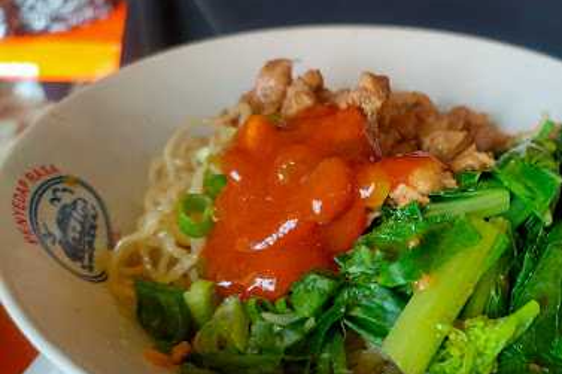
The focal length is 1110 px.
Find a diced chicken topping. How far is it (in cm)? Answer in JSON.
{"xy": [389, 122], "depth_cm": 33.6}
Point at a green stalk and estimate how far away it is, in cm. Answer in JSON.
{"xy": [440, 303], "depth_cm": 28.2}
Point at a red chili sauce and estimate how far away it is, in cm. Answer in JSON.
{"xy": [295, 198], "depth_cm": 29.4}
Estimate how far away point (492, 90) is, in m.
0.368
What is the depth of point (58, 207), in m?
0.302
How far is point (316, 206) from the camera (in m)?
0.291
